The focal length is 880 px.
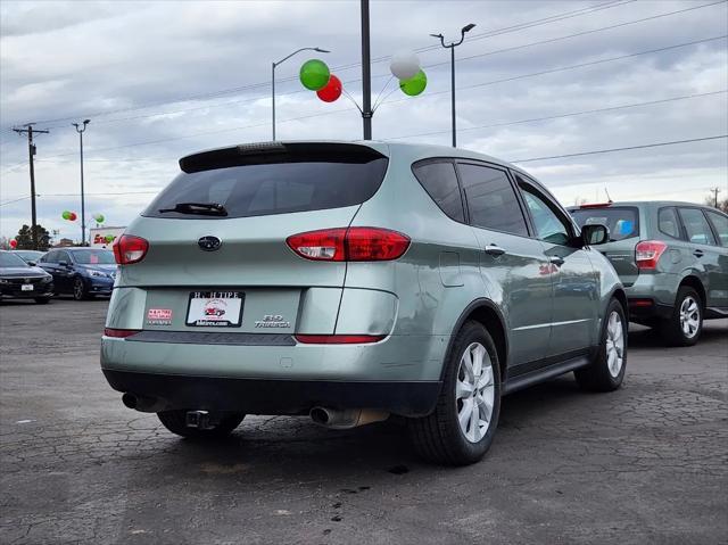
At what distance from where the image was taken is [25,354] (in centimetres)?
1052

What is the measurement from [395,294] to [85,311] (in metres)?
16.2

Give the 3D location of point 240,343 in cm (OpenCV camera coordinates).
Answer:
(-58, 33, 418)

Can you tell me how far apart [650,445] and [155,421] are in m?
3.23

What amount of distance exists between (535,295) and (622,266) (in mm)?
4607

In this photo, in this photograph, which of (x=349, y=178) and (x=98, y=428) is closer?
(x=349, y=178)

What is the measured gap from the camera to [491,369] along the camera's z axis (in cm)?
498

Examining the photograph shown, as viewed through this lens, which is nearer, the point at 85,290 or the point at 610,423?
the point at 610,423

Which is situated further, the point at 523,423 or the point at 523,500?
the point at 523,423

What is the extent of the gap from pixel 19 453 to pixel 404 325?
101 inches

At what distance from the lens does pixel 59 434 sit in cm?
570

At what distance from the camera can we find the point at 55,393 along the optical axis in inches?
291

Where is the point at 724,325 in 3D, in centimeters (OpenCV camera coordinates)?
(540, 80, 1324)

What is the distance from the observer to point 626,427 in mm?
5656

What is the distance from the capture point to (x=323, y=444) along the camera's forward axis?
5.30 m

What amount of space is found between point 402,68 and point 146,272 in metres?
11.4

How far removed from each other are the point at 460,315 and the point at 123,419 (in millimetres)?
2844

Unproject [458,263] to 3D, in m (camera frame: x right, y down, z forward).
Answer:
(0.50, -0.05, 4.64)

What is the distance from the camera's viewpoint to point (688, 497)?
4043mm

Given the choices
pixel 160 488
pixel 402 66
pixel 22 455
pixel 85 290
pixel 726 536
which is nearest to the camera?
pixel 726 536

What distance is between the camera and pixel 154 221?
15.3 ft

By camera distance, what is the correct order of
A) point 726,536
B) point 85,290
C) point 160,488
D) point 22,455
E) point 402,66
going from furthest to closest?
1. point 85,290
2. point 402,66
3. point 22,455
4. point 160,488
5. point 726,536

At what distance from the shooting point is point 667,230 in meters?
10.1
